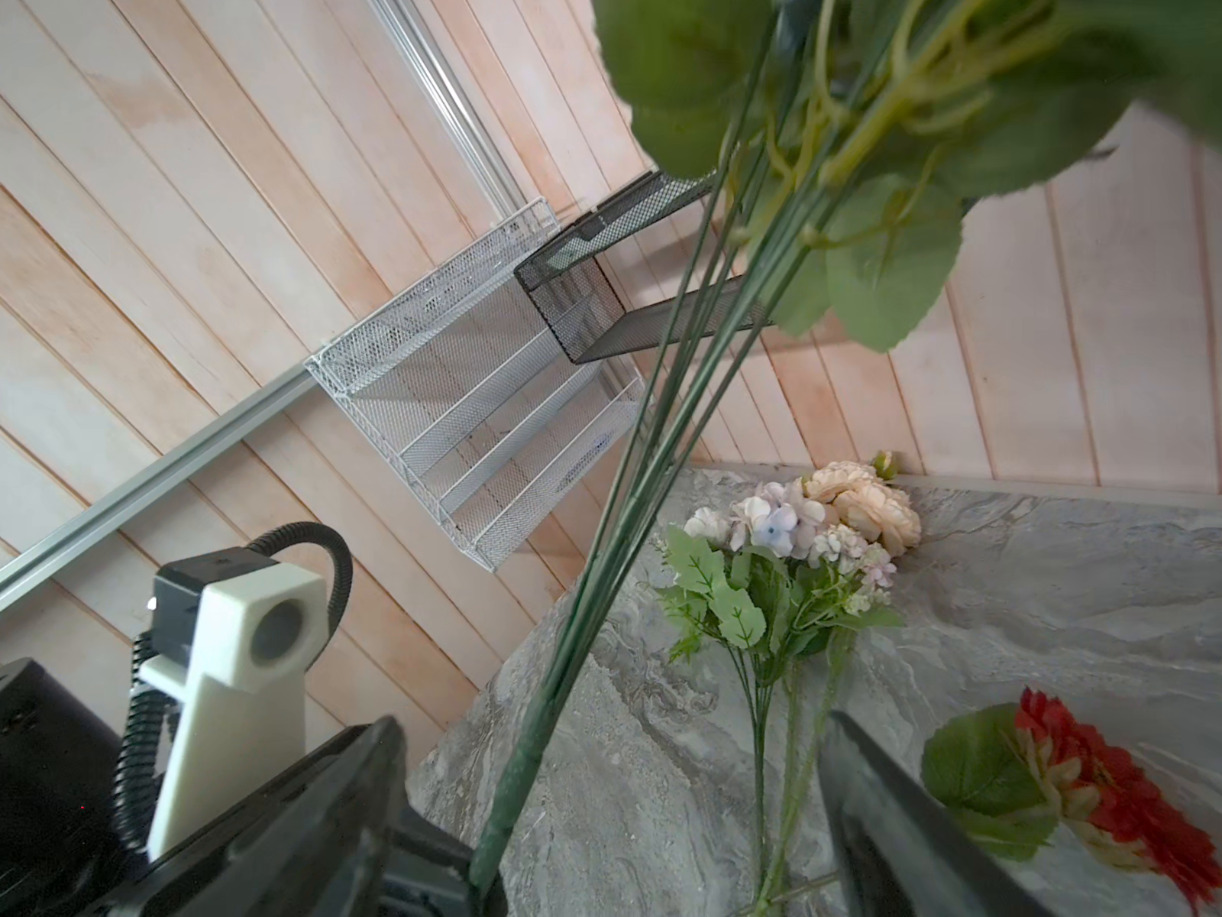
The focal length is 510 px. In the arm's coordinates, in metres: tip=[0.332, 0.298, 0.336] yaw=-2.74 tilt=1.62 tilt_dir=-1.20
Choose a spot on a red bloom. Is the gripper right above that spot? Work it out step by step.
Red bloom: at (1134, 819)
Spot straight below the gripper: below the picture
Error right in the picture ≈ 0.127 m
Error up in the picture ≈ 0.086 m
Picture right, in the arm's axes = (cos(yaw), sin(yaw)) = (cos(-2.74), sin(-2.74)) = (-0.920, -0.391)
Picture up, in the arm's axes = (-sin(yaw), cos(yaw)) = (0.391, -0.920)
Move = error right × picture right + error up × picture up = 0.127 × (-0.920, -0.391) + 0.086 × (0.391, -0.920) = (-0.083, -0.129) m
Target = tip + move = (0.332, 0.298) + (-0.083, -0.129) = (0.249, 0.169) m
Length of the move = √((-0.083)² + (-0.129)²) = 0.153 m
Lined up (within 0.02 m)? 0.153 ≥ 0.02, so no
